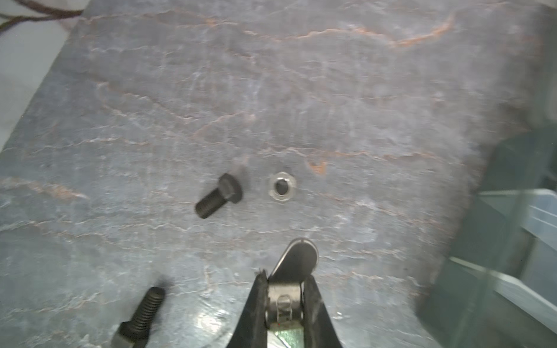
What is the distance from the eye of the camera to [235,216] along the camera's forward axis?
18.8 centimetres

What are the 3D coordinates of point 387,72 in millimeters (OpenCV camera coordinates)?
(117, -101, 204)

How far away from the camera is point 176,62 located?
20.5cm

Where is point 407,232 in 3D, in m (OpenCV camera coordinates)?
(0.125, 0.052, 0.187)

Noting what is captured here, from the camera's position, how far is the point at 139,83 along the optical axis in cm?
20.3

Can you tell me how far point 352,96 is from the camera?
20.1 cm

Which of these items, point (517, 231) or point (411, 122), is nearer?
point (517, 231)

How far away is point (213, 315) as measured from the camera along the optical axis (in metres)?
0.179

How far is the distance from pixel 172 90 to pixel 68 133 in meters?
0.104

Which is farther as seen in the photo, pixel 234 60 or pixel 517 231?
pixel 234 60

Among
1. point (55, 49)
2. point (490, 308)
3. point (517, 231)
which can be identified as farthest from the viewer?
point (55, 49)

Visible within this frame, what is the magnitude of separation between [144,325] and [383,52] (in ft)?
1.067

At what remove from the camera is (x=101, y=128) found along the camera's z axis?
198 millimetres

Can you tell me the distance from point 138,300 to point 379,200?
9.32 inches

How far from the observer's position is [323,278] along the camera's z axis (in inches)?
7.17

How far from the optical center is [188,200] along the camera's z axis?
190 mm

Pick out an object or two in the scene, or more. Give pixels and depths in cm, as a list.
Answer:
- shiny silver steel wing nut (296, 258): 9.0 cm

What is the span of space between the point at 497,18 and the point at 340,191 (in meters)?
0.262
